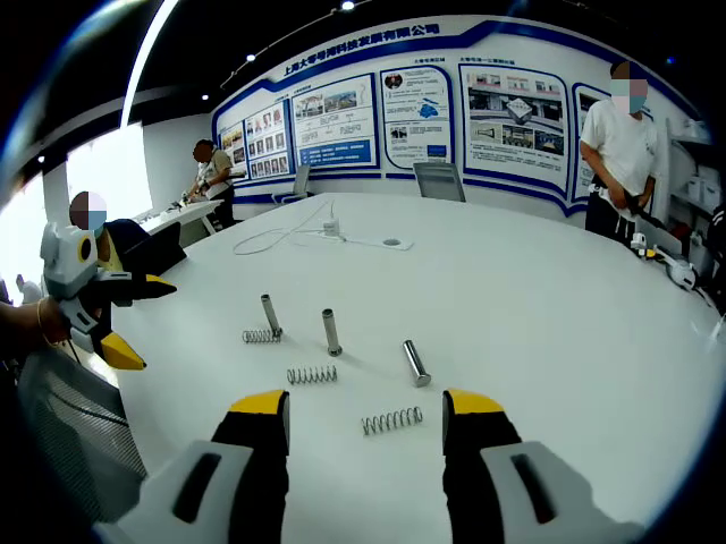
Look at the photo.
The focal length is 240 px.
The depth of the chair at x=440, y=178 is 1.44 m.
Between the spot at x=188, y=220 and the spot at x=444, y=380, the nearer to the camera turns out to be the spot at x=444, y=380.
Along the optical axis, the spot at x=278, y=202 lies beyond the spot at x=347, y=201 by 1.99 m.
The camera sees the spot at x=398, y=119 at a depth of 1.87 m.
Along the camera's viewing axis, the spot at x=364, y=397 is 0.21 m out.
Seen from the camera, the spot at x=174, y=189 lies at a depth of 3.07 m.
distance from the chair at x=440, y=178 to the spot at x=174, y=189 is roughly 4.46 m
